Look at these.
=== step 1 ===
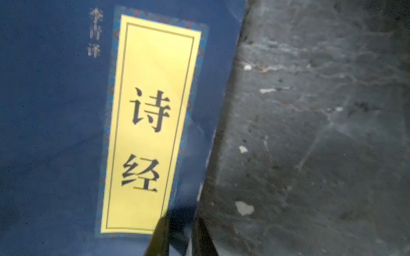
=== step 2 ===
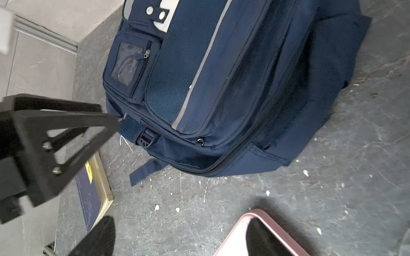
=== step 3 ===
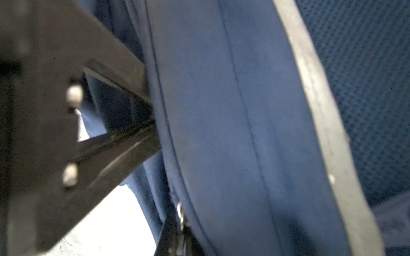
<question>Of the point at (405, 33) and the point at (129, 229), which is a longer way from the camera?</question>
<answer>The point at (129, 229).</answer>
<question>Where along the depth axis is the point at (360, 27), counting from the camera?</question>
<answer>71 millimeters.</answer>
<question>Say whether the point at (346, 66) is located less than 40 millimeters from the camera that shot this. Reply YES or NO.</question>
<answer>NO.</answer>
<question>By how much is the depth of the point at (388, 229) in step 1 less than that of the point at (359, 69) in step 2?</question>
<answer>139 millimeters.</answer>
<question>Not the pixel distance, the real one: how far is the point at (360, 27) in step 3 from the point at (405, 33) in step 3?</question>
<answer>12 millimeters.</answer>
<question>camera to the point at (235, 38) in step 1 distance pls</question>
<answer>76 millimeters.</answer>
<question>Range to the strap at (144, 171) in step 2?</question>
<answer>385 millimeters.</answer>
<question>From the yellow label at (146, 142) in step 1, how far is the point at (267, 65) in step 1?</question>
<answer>58 millimeters.</answer>
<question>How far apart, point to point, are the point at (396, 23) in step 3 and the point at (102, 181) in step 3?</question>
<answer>113 millimeters.</answer>
